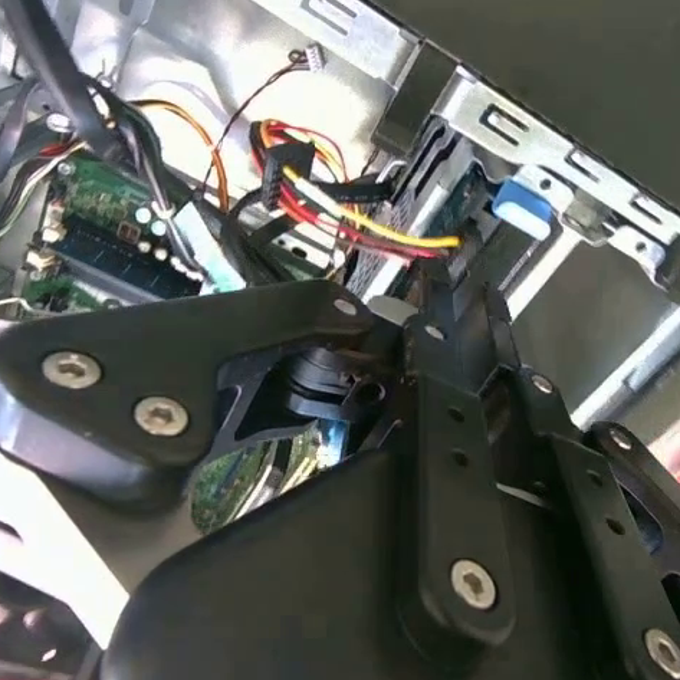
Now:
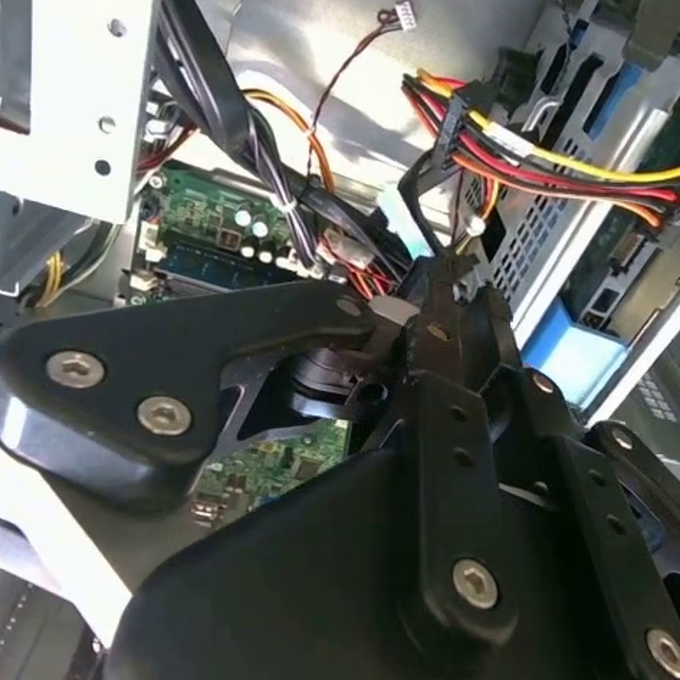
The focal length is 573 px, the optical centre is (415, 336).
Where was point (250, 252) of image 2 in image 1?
[147, 247]
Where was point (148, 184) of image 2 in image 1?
[55, 169]
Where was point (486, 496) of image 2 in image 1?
on the gripper
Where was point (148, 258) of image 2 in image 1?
[45, 237]
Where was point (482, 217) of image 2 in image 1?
[343, 251]
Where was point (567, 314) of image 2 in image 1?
hidden
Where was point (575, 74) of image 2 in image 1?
[430, 139]
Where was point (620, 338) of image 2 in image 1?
hidden
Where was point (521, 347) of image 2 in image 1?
hidden
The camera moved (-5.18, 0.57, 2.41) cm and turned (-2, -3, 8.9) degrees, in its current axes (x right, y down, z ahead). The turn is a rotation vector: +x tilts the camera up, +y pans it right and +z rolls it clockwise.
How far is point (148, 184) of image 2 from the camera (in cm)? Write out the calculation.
Match in image 1: (55, 169)
Lens distortion: small
With the camera's turn undone = (55, 169) rotated by (2, 3, -8.9) degrees = (70, 207)
Disparity in x = 70 - 148 = -78 px
Pixels from centre = 70 - 415 = -345 px
Depth = (focal length * move right - pixels from centre * move ahead) / disparity = (573 * (-5.18) - (-345) * 2.41) / (-78) = (-2968.14 - (-831.45)) / (-78) = -2136.69 / (-78) = 27.4 cm
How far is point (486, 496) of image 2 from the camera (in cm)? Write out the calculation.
Match in image 1: it moves with the camera, so can't triangulate
Estimated depth: about 7.6 cm
